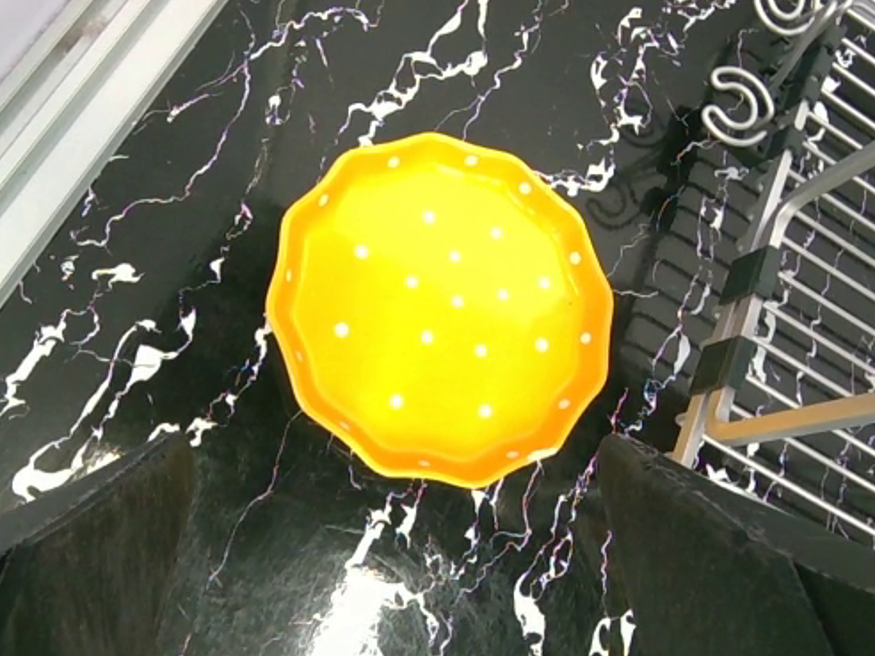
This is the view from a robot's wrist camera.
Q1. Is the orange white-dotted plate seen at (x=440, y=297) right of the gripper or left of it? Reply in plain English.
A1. In the photo, the orange white-dotted plate is found to the right of the gripper.

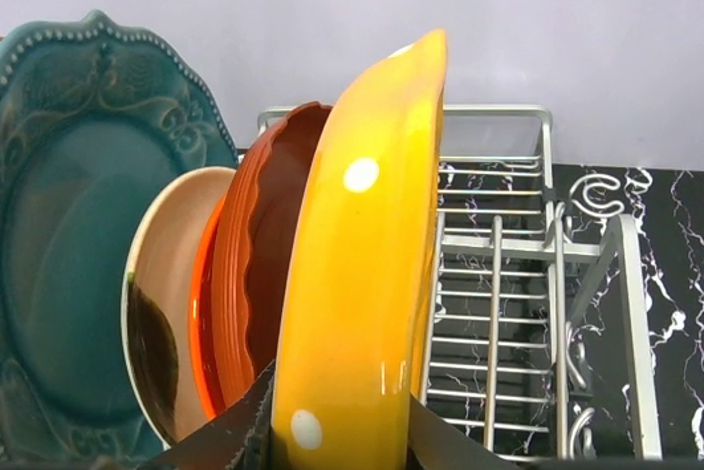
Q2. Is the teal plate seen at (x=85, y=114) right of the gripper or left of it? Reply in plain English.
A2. In the photo, the teal plate seen at (x=85, y=114) is found to the left of the gripper.

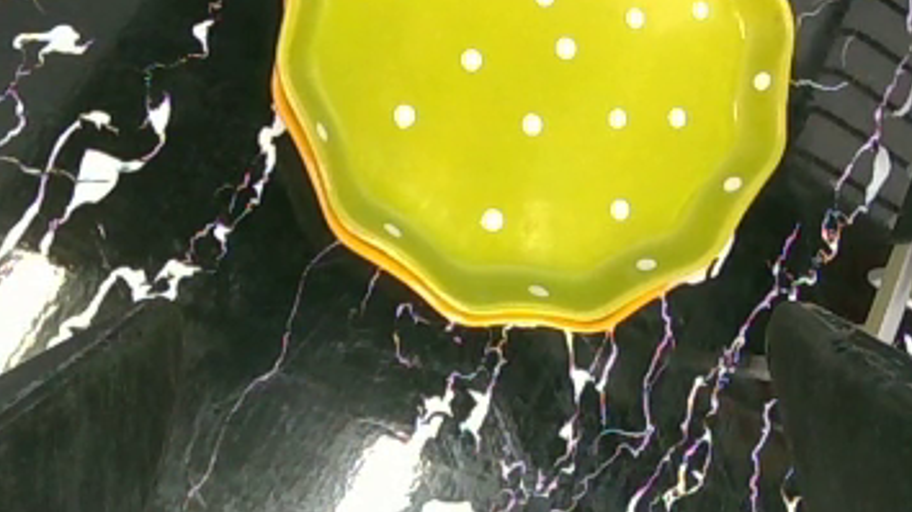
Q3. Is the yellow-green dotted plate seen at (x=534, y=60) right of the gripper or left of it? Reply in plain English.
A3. In the photo, the yellow-green dotted plate is found to the right of the gripper.

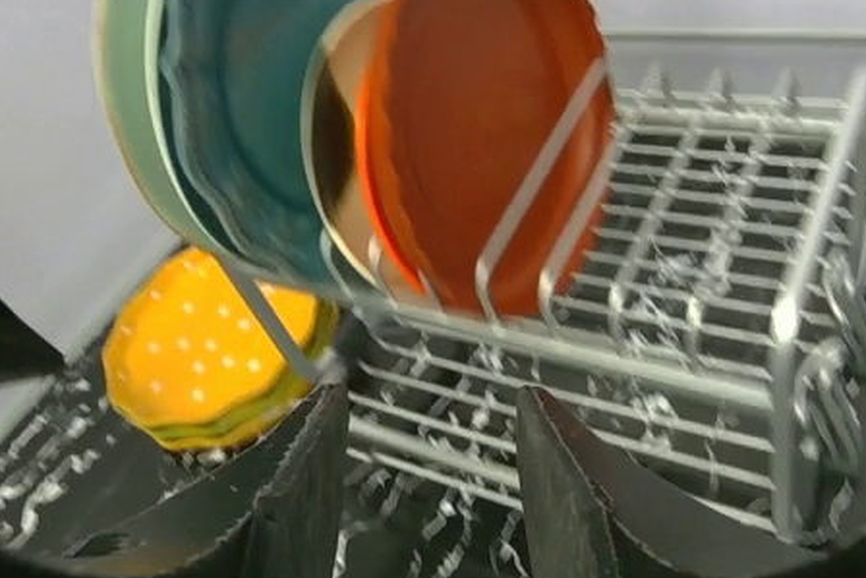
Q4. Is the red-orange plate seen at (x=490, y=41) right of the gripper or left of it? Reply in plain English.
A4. In the photo, the red-orange plate seen at (x=490, y=41) is found to the right of the gripper.

